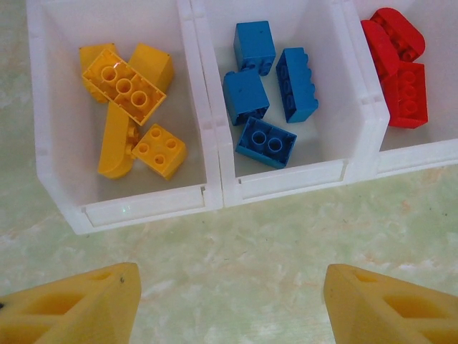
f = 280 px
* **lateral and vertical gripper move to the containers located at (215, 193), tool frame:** 1.5 cm left and 5.2 cm down.
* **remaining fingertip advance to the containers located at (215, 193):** 11.8 cm.
